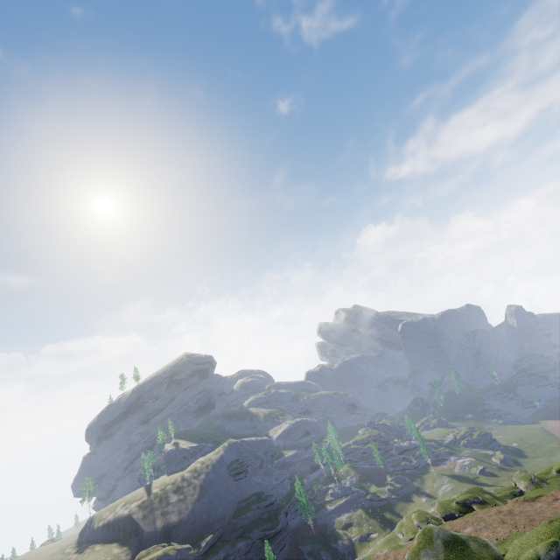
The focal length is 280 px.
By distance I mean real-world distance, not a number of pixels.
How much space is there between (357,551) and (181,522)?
48.9 meters

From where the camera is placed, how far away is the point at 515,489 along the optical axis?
48656 mm

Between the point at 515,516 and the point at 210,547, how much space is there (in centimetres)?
7105

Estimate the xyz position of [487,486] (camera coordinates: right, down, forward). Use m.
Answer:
(58.08, 57.83, 78.25)

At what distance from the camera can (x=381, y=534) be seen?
78.1 m

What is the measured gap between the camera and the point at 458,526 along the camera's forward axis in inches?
1657

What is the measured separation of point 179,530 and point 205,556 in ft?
32.6

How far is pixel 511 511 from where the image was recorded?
42.0 m

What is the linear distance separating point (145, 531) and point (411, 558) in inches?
3129

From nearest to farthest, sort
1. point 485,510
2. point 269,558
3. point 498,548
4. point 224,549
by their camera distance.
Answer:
point 498,548, point 485,510, point 269,558, point 224,549

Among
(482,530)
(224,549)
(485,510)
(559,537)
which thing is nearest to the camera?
(559,537)

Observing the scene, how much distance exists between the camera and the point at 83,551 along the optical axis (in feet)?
252

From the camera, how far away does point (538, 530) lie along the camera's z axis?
25500 millimetres

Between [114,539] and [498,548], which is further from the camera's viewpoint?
[114,539]

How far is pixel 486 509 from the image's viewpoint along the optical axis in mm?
43688

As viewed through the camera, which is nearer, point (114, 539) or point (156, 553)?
point (156, 553)

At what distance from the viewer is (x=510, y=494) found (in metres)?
47.2

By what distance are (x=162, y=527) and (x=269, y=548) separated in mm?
31065

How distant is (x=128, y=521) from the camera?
3142 inches

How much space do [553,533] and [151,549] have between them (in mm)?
84979

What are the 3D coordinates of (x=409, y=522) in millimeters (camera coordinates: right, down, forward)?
(21750, 40920, 47188)

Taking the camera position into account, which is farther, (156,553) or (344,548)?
(344,548)

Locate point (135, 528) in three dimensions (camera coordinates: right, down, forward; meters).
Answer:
(-40.28, 69.24, 77.88)
